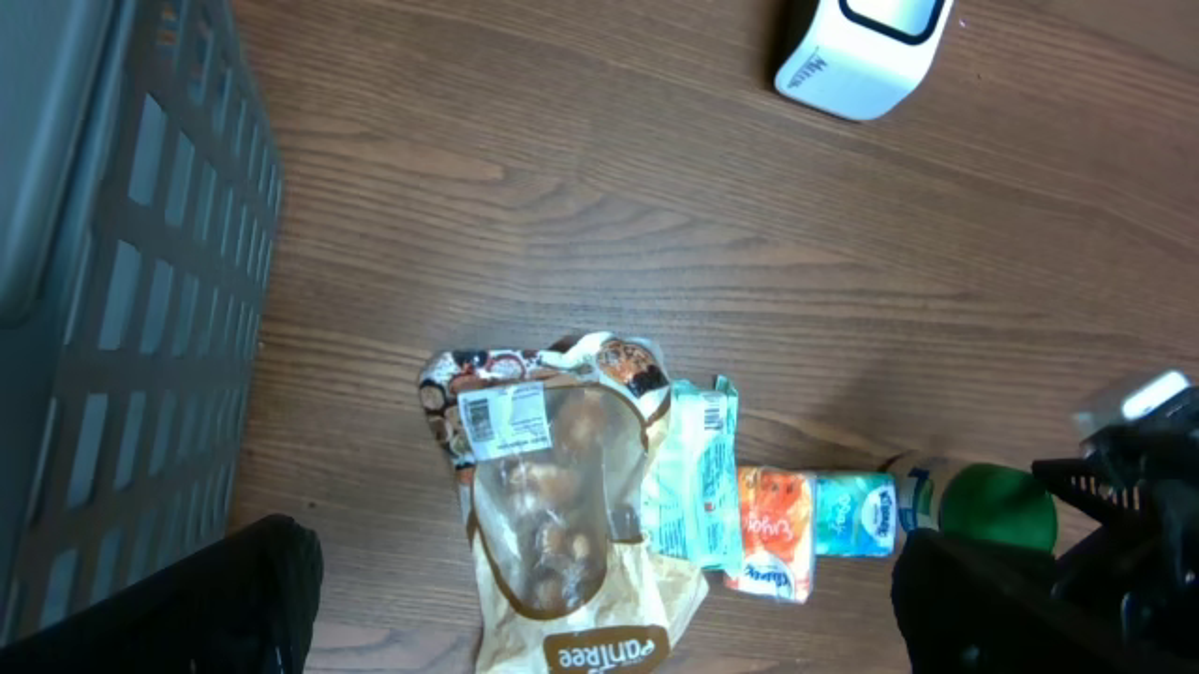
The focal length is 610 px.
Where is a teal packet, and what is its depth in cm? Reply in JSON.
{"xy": [855, 495], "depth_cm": 40.0}
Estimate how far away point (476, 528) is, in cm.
35.2
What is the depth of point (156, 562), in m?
0.205
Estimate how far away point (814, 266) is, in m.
0.435
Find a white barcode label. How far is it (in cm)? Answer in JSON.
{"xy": [506, 424], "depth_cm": 33.7}
